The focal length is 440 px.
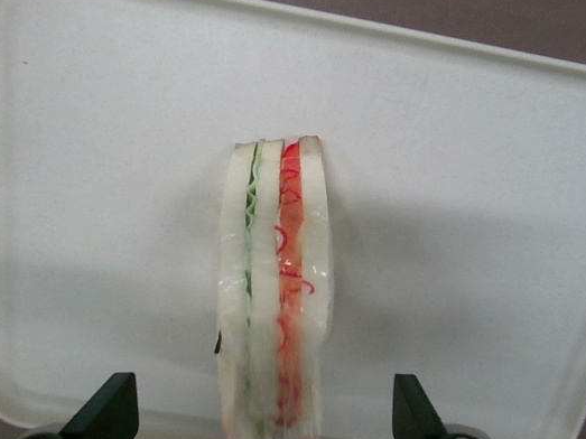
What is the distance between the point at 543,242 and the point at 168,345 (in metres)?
0.232

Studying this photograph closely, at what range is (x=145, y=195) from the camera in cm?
24.6

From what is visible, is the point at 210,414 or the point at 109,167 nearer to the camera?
the point at 109,167

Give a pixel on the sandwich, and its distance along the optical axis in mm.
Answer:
(275,302), 181 mm

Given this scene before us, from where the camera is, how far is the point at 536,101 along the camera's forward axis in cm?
22.9

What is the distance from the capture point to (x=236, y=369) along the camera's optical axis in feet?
0.601

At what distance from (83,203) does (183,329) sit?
0.094 meters

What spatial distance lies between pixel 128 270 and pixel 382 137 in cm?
16.4

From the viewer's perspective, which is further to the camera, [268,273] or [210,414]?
[210,414]

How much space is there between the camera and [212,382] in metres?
0.272

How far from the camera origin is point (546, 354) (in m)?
0.262

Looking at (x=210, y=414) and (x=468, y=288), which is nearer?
(x=468, y=288)

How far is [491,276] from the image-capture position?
0.824 feet

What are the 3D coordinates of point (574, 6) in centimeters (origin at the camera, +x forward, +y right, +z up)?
(21.9, 14.0, 10.6)

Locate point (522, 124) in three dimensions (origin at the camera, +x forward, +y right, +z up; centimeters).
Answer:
(23.2, 12.3, 5.0)

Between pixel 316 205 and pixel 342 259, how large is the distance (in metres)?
0.062

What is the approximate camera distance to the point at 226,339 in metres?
0.183

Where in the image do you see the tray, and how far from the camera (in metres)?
(477, 190), 0.240 metres

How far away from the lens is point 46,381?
0.274m
